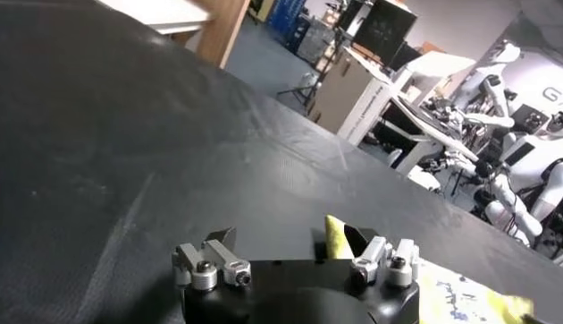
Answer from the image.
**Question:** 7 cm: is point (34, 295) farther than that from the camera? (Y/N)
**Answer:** Y

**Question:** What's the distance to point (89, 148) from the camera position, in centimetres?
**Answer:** Its depth is about 26.2 cm.

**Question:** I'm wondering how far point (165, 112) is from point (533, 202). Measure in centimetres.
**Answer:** My estimate is 218.3 cm.

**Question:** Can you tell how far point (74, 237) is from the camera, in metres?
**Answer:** Somewhere near 0.196 m.

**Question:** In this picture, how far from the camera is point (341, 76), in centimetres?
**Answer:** It's 157.1 cm away.

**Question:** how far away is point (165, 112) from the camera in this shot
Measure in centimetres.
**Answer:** I'd estimate 37.2 cm.

